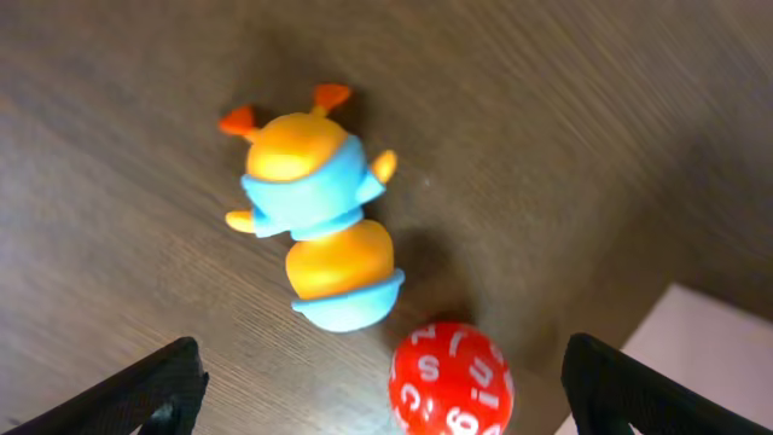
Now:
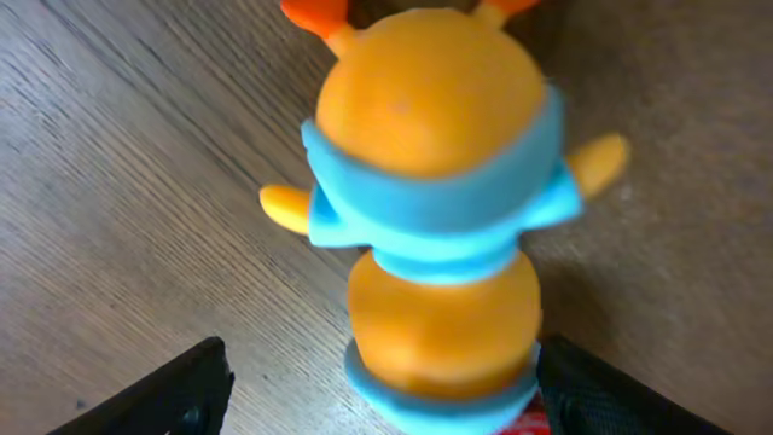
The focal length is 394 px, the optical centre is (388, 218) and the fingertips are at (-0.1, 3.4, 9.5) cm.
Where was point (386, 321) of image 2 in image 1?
[308, 267]
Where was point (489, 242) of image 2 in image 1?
[341, 206]
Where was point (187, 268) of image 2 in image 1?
[186, 289]
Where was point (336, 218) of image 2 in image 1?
[265, 216]
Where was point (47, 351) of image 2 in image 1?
[88, 376]
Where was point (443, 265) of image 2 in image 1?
[324, 223]
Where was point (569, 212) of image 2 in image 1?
[378, 189]
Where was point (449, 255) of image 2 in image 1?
[324, 216]
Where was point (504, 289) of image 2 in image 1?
[361, 229]
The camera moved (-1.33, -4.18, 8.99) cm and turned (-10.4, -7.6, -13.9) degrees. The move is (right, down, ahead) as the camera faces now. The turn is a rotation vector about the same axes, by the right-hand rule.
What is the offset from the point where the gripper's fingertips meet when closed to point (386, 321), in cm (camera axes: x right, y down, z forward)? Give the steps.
In image 1: (308, 267)
Lens distortion: small
Corrected for the turn = (308, 267) rotated by (10.4, 7.6, 13.9) degrees = (360, 182)
Shift in y = 182 - 321 = -139 px
Pixels from centre = 182 - 218 = -36 px
Depth = (focal length * move down - pixels from centre * move ahead) / shift = (394 * (-4.18) - (-36) * 8.99) / (-139) = (-1646.92 - (-323.64)) / (-139) = -1323.28 / (-139) = 9.5 cm
Right of the camera = (x - centre x) * depth / focal length = (386 - 388) * 9.5 / 394 = 0.0 cm
Down from the camera = (y - centre y) * depth / focal length = (321 - 218) * 9.5 / 394 = 2.5 cm
From the fingertips = (right, down, depth) - fingertips = (0.0, 2.5, 9.5) - (-0.1, 3.4, 9.5) = (0.1, -0.9, 0.0) cm
Between the fingers? yes
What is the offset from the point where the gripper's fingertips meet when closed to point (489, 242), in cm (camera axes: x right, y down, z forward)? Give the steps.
In image 1: (341, 206)
Lens distortion: small
Corrected for the turn = (341, 206) rotated by (10.4, 7.6, 13.9) degrees = (406, 129)
Shift in y = 129 - 242 = -113 px
Pixels from centre = 129 - 218 = -89 px
Depth = (focal length * move down - pixels from centre * move ahead) / shift = (394 * (-4.18) - (-89) * 8.99) / (-113) = (-1646.92 - (-800.11)) / (-113) = -846.81 / (-113) = 7.5 cm
Right of the camera = (x - centre x) * depth / focal length = (489 - 388) * 7.5 / 394 = 1.9 cm
Down from the camera = (y - centre y) * depth / focal length = (242 - 218) * 7.5 / 394 = 0.5 cm
From the fingertips = (right, down, depth) - fingertips = (1.9, 0.5, 7.5) - (-0.1, 3.4, 9.5) = (2.0, -2.9, -2.0) cm
Between the fingers? no
